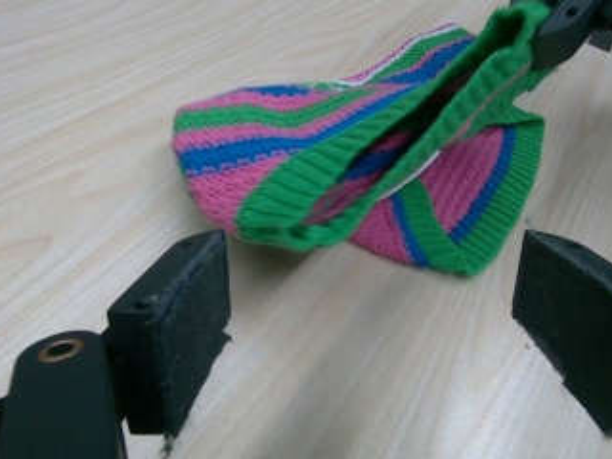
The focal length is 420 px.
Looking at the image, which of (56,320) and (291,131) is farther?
(291,131)

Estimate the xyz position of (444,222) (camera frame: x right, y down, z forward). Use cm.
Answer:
(6.8, -0.3, 19.7)

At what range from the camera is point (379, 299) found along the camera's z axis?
17.2 cm

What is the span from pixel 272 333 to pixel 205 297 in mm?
79

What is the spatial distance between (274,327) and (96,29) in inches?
8.97

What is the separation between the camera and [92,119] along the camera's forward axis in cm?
21.8

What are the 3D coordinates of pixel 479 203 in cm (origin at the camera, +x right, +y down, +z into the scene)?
(8.9, -1.3, 20.8)

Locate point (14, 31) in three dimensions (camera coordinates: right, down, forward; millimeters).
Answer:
(-170, -116, 256)

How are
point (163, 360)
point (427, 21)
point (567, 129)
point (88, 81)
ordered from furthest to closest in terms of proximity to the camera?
point (427, 21) → point (567, 129) → point (88, 81) → point (163, 360)

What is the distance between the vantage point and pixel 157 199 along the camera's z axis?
19.1 centimetres

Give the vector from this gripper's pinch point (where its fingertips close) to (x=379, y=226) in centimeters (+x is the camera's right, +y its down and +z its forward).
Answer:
(1.6, -0.9, 7.8)

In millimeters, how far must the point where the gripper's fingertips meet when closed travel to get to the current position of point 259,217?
49

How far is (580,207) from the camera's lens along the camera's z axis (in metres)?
0.22

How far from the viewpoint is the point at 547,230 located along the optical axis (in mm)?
210

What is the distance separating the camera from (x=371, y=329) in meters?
0.16

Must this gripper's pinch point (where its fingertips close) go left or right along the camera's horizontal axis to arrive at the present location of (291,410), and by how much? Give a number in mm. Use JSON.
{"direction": "left", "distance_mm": 23}

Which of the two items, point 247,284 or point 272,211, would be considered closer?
point 272,211

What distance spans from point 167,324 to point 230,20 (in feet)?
0.92

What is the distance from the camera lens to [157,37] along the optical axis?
0.27 metres

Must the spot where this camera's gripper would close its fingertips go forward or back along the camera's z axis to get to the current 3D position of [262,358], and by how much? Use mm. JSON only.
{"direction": "forward", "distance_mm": 40}

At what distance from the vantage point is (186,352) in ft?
0.25

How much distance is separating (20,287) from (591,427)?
219 millimetres

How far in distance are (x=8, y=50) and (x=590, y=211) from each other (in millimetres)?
338

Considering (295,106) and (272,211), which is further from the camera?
(295,106)

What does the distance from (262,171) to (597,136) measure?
0.24 meters

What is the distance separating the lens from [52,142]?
0.20 m

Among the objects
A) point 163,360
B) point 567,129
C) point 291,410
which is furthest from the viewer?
point 567,129
